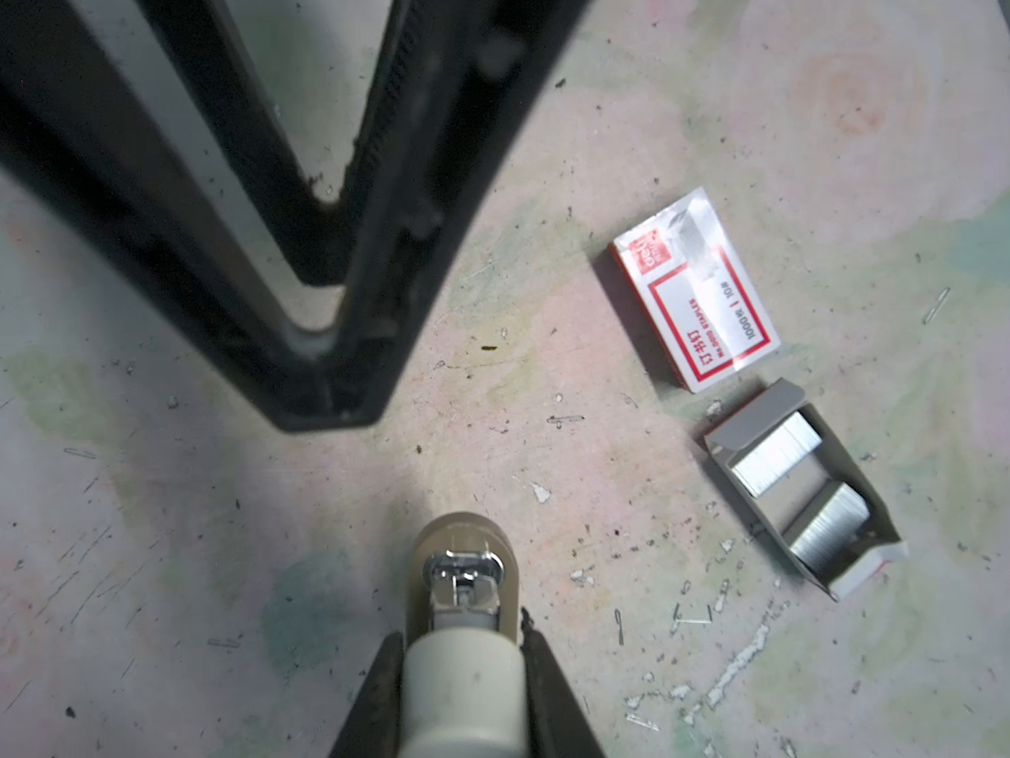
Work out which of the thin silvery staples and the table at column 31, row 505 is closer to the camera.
Comparing the thin silvery staples with the table, the nearer to the camera is the thin silvery staples.
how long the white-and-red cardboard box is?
At its longest, the white-and-red cardboard box measures roughly 2.0 in.
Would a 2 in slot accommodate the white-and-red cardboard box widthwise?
Yes
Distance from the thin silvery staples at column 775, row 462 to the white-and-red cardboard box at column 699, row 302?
A straight line from the white-and-red cardboard box to the thin silvery staples would be 2.2 in long.
